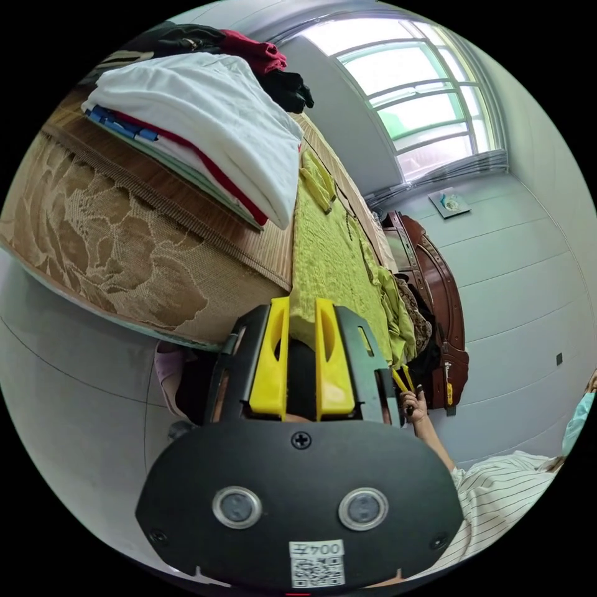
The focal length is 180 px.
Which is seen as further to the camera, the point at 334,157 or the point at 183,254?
the point at 334,157

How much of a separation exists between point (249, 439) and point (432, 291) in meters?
2.560

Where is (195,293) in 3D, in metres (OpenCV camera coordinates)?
(-0.148, -0.015, 0.223)

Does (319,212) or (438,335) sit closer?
(319,212)

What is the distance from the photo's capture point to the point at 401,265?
2148 mm

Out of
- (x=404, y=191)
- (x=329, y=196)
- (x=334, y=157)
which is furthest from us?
(x=404, y=191)

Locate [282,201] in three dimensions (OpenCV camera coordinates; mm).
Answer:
(-23, -138, 210)

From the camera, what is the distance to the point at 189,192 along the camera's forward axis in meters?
0.172

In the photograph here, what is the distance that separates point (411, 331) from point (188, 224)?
1303 mm

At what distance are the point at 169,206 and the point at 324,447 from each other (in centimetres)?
24.9

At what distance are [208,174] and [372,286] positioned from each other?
0.875 m

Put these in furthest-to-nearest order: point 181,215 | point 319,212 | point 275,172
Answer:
point 319,212 → point 275,172 → point 181,215

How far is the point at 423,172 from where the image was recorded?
222.2 centimetres

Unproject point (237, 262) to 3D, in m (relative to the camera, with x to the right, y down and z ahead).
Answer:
(-0.086, -0.057, 0.227)

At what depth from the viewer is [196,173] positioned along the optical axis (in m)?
0.165

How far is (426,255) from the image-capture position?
211.5cm

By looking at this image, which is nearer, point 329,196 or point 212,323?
point 212,323

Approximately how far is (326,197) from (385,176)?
3.004 m

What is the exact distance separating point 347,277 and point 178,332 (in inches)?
19.70

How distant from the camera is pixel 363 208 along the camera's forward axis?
1.816 m

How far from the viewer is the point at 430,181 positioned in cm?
225.1

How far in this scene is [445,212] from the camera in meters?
2.115

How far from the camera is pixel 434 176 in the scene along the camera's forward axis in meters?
2.147
